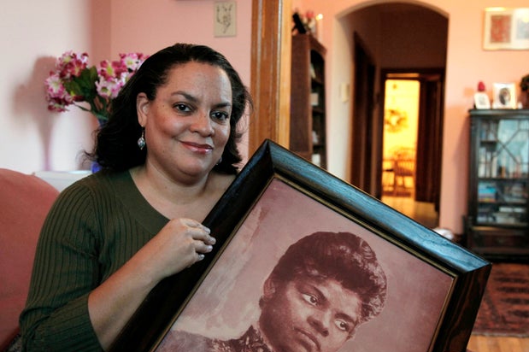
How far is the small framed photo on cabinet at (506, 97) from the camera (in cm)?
582.8
